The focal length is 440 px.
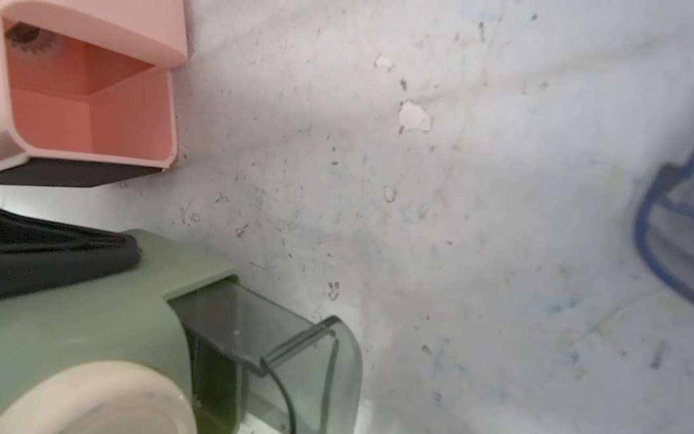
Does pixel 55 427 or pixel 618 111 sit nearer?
pixel 55 427

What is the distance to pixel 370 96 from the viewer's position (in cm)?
11.6

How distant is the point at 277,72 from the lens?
0.13m

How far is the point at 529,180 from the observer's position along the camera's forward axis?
0.331ft

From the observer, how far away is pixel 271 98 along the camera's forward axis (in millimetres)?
129

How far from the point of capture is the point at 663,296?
9.2cm

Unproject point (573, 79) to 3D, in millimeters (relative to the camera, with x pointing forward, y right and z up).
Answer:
(97, 45, 26)

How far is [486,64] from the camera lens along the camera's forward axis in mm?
104

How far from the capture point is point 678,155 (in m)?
0.09

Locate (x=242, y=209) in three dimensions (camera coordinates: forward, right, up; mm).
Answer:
(136, -34, 2)

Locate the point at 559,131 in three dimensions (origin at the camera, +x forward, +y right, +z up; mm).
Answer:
(98, 43, 16)

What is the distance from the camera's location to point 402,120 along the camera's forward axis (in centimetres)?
11.2

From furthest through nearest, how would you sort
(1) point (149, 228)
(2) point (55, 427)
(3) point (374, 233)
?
(1) point (149, 228) > (3) point (374, 233) > (2) point (55, 427)

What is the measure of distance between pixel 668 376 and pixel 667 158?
3.9 centimetres

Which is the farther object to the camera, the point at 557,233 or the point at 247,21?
the point at 247,21

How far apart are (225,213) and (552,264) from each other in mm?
93

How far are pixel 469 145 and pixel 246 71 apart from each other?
7.0 centimetres

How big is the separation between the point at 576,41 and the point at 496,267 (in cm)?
4.6

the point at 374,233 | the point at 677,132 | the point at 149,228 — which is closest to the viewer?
the point at 677,132

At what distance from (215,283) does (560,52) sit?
9.8 cm

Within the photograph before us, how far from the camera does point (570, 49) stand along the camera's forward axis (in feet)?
0.32

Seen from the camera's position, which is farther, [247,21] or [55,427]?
[247,21]

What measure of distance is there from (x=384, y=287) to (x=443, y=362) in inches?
0.87
